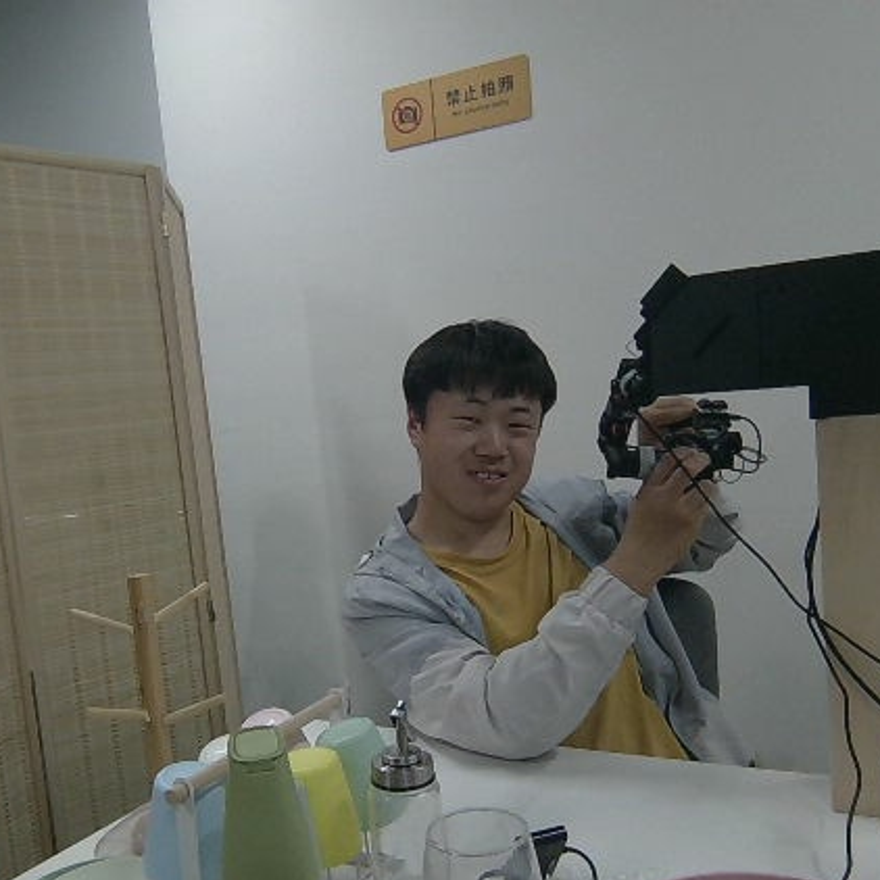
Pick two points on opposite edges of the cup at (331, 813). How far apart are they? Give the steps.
Physical span ≈ 9.8 cm
Edges: (310, 746), (347, 859)
Span in the image = √((347 − 310)² + (859 − 746)²) = 119 px
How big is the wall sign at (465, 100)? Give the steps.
Physical span ≈ 38.7 cm
Edges: (384, 119), (530, 85)
Span in the image = √((530 − 384)² + (119 − 85)²) = 150 px
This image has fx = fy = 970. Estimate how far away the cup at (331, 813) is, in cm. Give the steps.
Distance = focal length × physical span / span in the image = 970 × 9.8 / 119 = 79.9 cm
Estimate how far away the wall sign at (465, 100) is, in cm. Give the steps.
Distance = focal length × physical span / span in the image = 970 × 38.7 / 150 = 250.3 cm
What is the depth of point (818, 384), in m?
0.921
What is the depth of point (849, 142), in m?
2.014
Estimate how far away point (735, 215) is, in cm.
213.8
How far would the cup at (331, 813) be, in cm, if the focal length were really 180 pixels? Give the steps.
Distance = focal length × physical span / span in the image = 180 × 9.8 / 119 = 14.8 cm
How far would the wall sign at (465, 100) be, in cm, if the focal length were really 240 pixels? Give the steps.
Distance = focal length × physical span / span in the image = 240 × 38.7 / 150 = 61.9 cm
